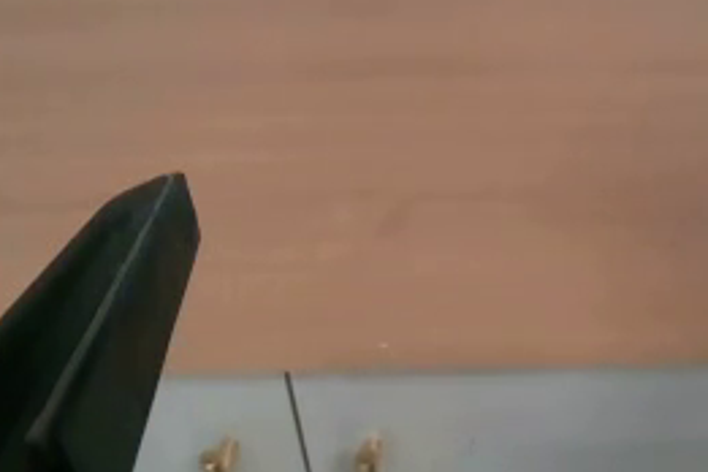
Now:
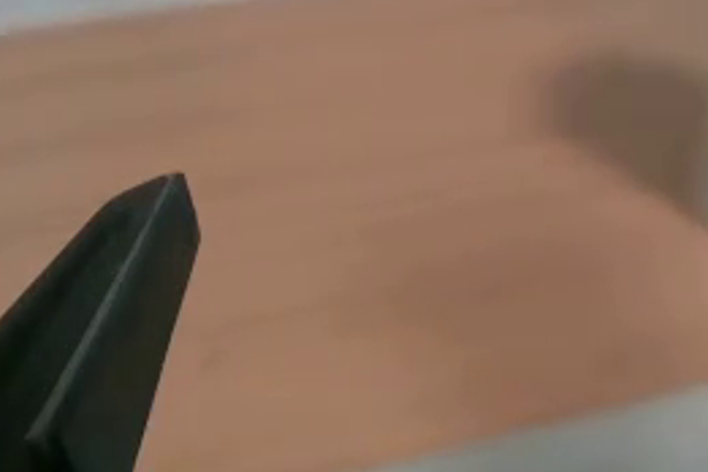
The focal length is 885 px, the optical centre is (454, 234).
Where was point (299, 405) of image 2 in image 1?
[479, 287]
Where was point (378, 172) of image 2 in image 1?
[598, 77]
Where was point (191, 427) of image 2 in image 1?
[365, 287]
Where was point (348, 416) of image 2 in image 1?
[529, 307]
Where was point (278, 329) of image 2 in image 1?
[469, 211]
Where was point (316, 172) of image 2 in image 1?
[532, 69]
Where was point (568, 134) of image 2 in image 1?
out of view
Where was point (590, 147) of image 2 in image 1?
out of view
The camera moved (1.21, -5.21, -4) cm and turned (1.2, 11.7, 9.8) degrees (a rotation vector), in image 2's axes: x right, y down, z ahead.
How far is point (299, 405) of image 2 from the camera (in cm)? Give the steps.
Match in image 1: (479, 287)
Lens distortion: small
Without the rotation = (479, 287) rotated by (-1.2, -11.7, -9.8) degrees = (308, 317)
Shift in y = 317 - 405 = -88 px
Pixels from centre = 317 - 234 = 83 px
Depth = (focal length * move down - pixels from centre * move ahead) / shift = (885 * (-5.21) - 83 * (-4)) / (-88) = (-4610.85 - (-332)) / (-88) = -4278.85 / (-88) = 48.6 cm
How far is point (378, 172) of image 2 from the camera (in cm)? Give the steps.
Match in image 1: (598, 77)
Lens distortion: small
Without the rotation = (598, 77) rotated by (-1.2, -11.7, -9.8) degrees = (390, 91)
Shift in y = 91 - 172 = -81 px
Pixels from centre = 91 - 234 = -143 px
Depth = (focal length * move down - pixels from centre * move ahead) / shift = (885 * (-5.21) - (-143) * (-4)) / (-81) = (-4610.85 - 572) / (-81) = -5182.85 / (-81) = 64.0 cm
